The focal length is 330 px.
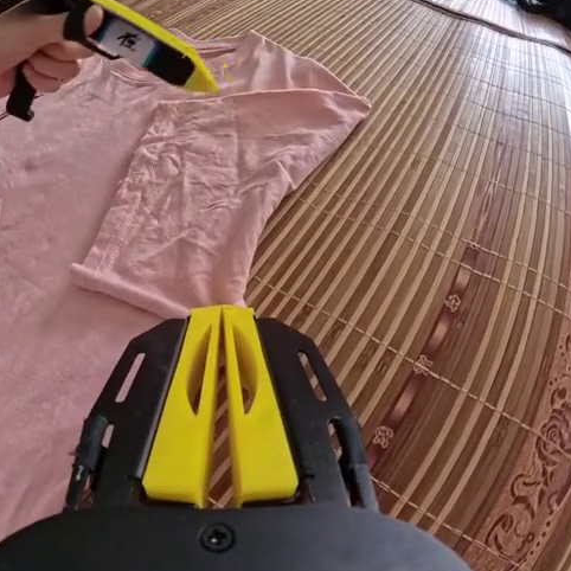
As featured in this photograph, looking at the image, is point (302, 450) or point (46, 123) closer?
point (302, 450)

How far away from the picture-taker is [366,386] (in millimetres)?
190

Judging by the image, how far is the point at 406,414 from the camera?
181mm

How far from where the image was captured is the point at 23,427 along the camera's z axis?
6.72 inches

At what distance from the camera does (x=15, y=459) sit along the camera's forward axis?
161 mm

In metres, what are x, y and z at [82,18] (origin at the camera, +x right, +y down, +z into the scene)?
(-0.121, -0.171, 0.143)

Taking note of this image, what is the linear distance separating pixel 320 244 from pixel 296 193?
0.159 feet

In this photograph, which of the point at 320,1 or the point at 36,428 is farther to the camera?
the point at 320,1

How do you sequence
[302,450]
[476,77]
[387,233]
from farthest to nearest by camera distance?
[476,77], [387,233], [302,450]

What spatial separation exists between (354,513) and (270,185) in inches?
8.89

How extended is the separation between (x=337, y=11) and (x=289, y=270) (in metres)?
0.440

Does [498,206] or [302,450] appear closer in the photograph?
[302,450]

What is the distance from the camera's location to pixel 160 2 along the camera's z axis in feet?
1.392

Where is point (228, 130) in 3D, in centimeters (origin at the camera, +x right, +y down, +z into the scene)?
(-4.7, -13.5, 27.1)

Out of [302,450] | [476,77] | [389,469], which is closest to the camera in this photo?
[302,450]

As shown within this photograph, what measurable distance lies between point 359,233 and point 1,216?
1.045 feet

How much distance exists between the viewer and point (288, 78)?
302 mm

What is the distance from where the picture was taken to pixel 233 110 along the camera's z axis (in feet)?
0.923

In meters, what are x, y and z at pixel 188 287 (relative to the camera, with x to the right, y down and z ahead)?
(-0.062, 0.001, 0.209)

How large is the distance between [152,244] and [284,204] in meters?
0.102

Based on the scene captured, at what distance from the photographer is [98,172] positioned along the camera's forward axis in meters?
0.256

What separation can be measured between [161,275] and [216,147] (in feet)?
0.404

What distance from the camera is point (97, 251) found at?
0.219 meters
